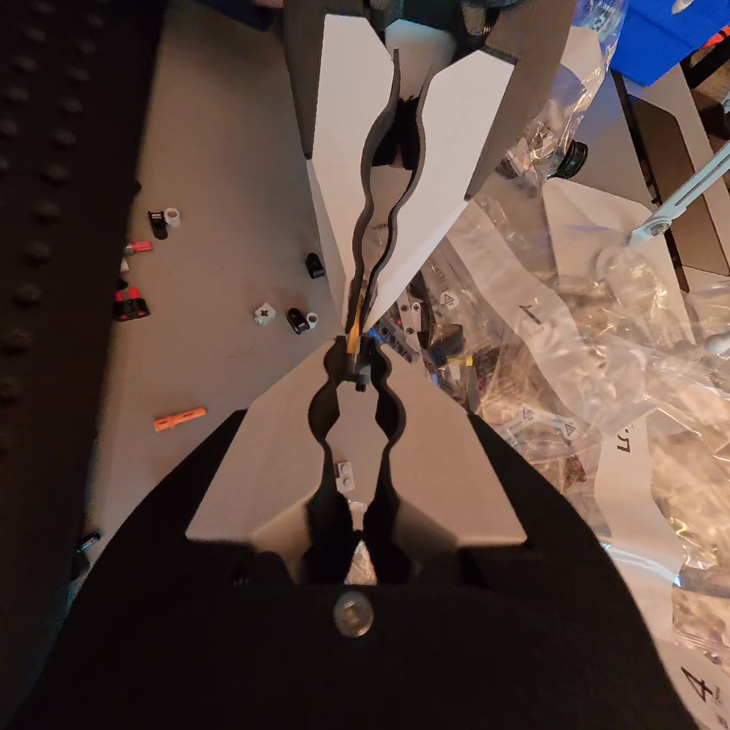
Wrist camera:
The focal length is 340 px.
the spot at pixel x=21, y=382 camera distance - 13.8 centimetres
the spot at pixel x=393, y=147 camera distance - 15.1 centimetres
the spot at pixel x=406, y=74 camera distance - 13.5 centimetres
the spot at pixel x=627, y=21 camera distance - 41.4 centimetres
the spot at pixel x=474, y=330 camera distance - 24.6 centimetres
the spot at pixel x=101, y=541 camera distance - 14.9 centimetres
